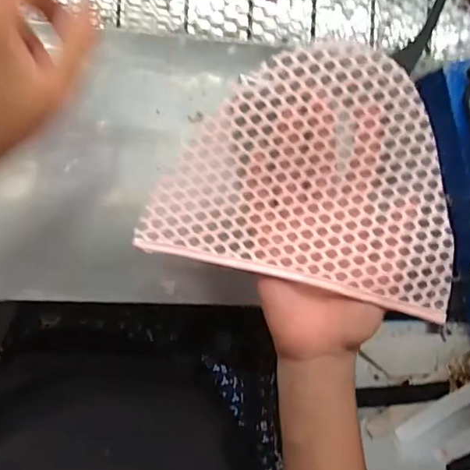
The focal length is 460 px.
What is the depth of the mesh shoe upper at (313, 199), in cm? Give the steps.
Edge pixels: (134, 235), (454, 237)
True size ≈ 21.3 cm
Size in pixels = √((454 − 134)² + (237 − 235)²) = 320 px
Distance from the camera = focal length × true size ÷ size in pixels = 460 × 21.3 ÷ 320 = 30.6 cm
